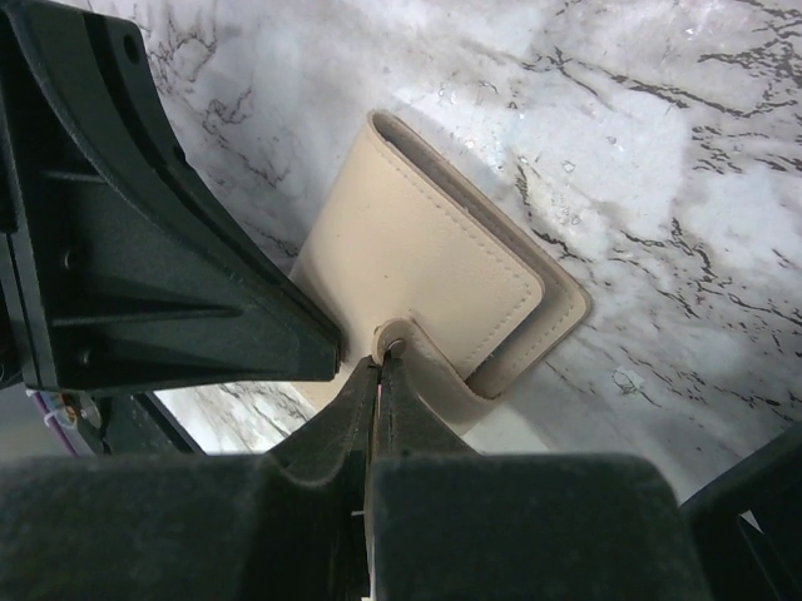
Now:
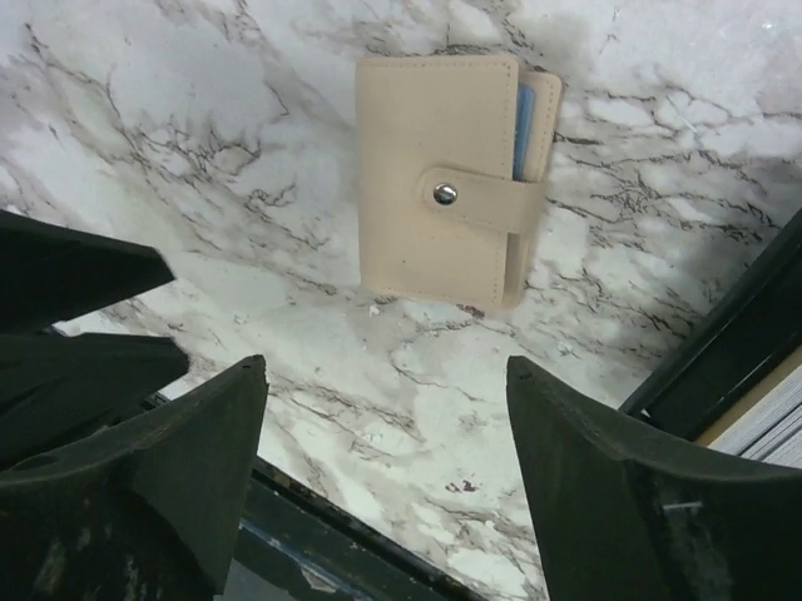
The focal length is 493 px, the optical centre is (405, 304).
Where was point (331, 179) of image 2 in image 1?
[290, 75]
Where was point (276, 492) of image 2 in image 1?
hidden
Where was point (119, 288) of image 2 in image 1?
moved
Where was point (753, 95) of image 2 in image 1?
out of view
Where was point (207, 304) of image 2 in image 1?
hidden
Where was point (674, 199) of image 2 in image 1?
out of view
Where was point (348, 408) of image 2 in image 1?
hidden
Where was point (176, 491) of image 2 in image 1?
on the gripper
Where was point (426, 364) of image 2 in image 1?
hidden
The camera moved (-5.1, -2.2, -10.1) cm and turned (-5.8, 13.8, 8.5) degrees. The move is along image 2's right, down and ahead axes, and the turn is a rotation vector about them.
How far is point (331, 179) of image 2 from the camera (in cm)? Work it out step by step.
In image 1: (290, 75)
Lens distortion: small
Corrected for the turn = (290, 75) rotated by (5.8, -13.8, -8.5) degrees = (100, 15)
Disparity in x = 100 - 331 = -231 px
Pixels from centre = 100 - 405 = -305 px
Depth = (focal length * move right - pixels from centre * move ahead) / disparity = (493 * (-5.1) - (-305) * (-10.1)) / (-231) = (-2514.3 - 3080.5) / (-231) = -5594.8 / (-231) = 24.2 cm
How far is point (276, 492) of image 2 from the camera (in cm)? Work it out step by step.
In image 1: hidden, so can't triangulate
Depth by eye: about 39.0 cm
